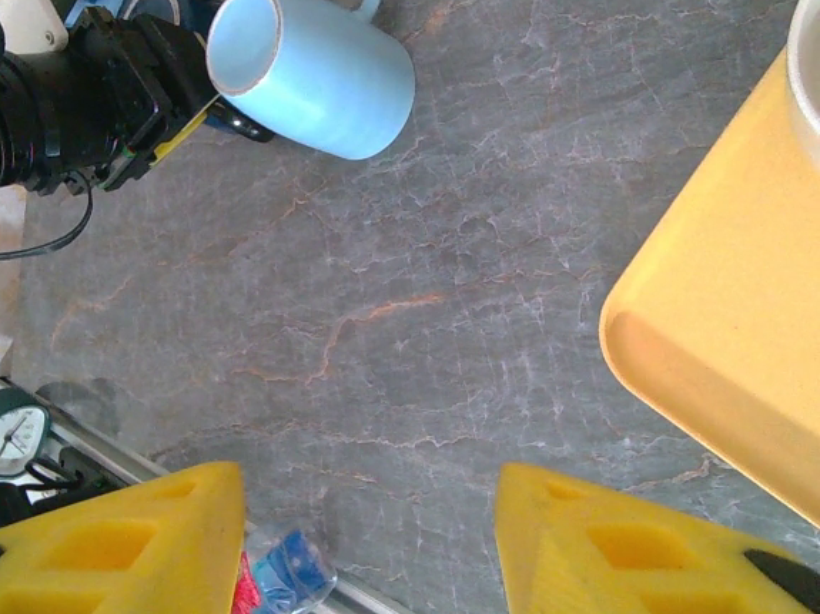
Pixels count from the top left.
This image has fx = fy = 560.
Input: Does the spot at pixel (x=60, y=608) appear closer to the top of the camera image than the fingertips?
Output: no
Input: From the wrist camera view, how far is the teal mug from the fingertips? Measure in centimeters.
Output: around 23.6 centimeters
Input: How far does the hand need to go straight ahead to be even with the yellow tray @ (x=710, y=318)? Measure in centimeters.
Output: around 14.5 centimeters
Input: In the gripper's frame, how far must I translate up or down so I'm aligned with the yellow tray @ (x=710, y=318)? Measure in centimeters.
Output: 5.1 centimeters down
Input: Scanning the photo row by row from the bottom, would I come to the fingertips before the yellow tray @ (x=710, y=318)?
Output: yes
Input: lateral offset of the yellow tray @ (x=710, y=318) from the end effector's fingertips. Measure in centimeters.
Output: 15.1 centimeters to the right
